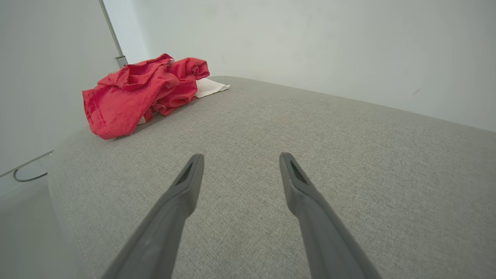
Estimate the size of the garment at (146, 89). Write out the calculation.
Real size ≈ 24.4 cm
Edge pixels: (88, 120), (203, 60)
Size in the image = sqrt((203 - 88)^2 + (120 - 60)^2) = 130 px
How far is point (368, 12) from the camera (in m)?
0.387
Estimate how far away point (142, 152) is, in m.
0.287
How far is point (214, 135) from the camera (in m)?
0.281
